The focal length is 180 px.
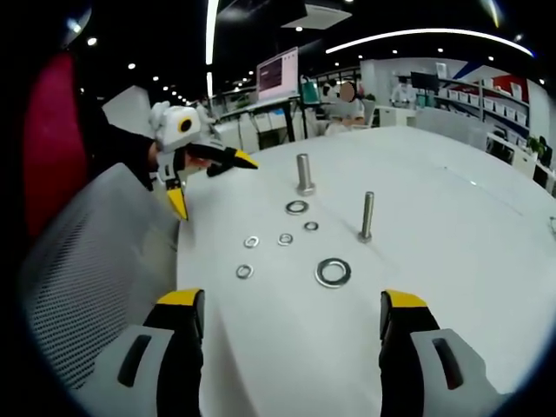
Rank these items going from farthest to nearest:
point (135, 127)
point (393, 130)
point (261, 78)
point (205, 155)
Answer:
point (135, 127) > point (261, 78) > point (393, 130) > point (205, 155)

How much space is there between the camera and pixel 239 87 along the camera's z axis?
375.4 cm

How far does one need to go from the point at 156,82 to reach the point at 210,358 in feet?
17.501

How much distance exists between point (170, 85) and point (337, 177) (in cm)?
509.9

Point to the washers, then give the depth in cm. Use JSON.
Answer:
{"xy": [334, 272], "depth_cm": 17.3}

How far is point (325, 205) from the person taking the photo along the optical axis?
0.275 meters

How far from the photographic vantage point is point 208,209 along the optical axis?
0.321 metres

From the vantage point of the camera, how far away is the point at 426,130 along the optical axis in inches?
31.20

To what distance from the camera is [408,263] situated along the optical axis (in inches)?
6.24

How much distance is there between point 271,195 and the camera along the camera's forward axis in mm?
326

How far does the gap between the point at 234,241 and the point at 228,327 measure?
11.8 centimetres

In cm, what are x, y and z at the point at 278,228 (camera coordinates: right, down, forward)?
(-0.7, 2.0, 24.7)

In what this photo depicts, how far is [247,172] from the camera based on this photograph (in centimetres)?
45.4

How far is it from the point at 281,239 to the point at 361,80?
5.000 m

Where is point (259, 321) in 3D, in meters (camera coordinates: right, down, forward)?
(-0.021, 0.094, 0.140)

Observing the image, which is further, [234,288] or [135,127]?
[135,127]

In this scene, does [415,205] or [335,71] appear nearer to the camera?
[415,205]

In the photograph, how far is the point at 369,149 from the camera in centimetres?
48.6
